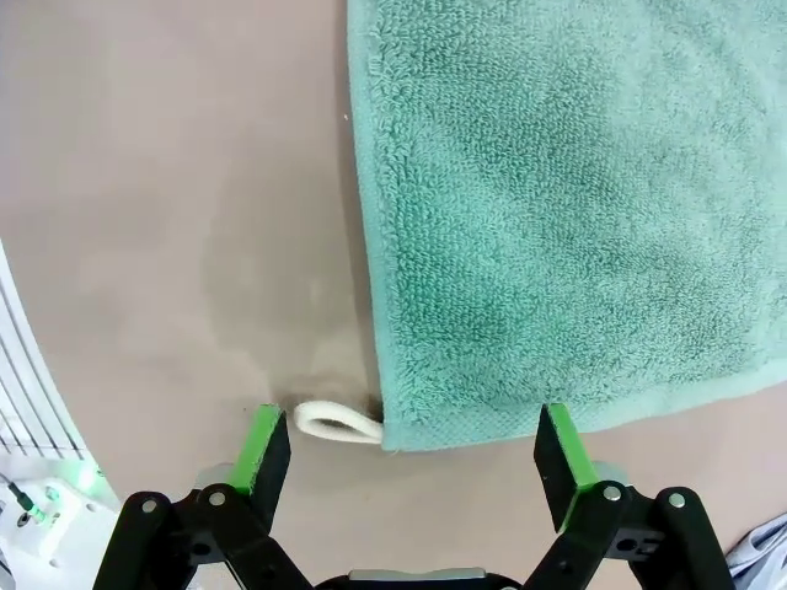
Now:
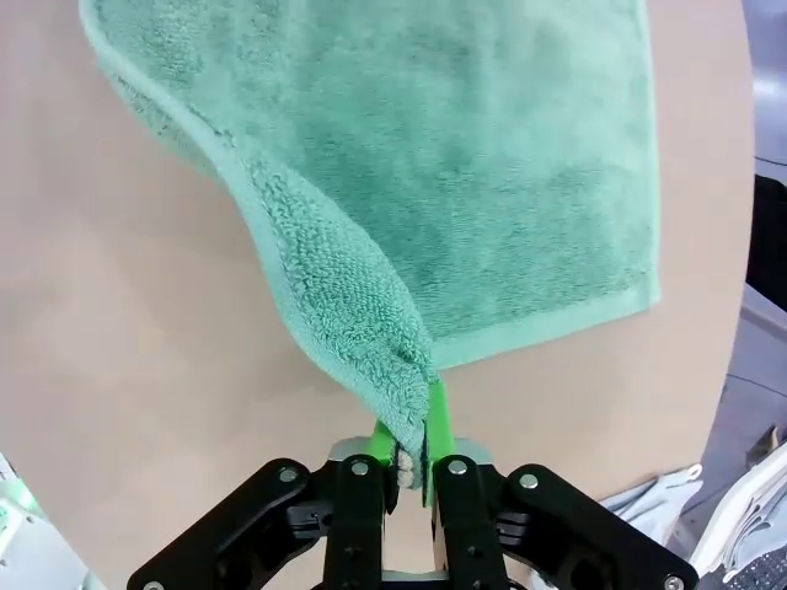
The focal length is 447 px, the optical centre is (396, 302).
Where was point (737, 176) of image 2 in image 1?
out of view
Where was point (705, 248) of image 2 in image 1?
out of view
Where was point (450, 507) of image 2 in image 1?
on the gripper
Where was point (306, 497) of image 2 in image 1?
on the gripper
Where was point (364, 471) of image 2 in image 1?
on the gripper
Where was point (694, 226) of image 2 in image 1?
out of view
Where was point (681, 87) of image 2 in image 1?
out of view
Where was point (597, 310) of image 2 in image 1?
out of view
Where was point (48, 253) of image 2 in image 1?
[290, 145]
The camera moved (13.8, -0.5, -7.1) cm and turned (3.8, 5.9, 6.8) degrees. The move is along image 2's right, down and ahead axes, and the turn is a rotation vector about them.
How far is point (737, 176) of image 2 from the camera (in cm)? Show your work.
Same point in image 1: out of view, so can't triangulate
Depth by eye ≈ 26.0 cm
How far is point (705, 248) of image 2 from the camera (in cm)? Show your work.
Same point in image 1: out of view, so can't triangulate
Depth by eye ≈ 27.4 cm
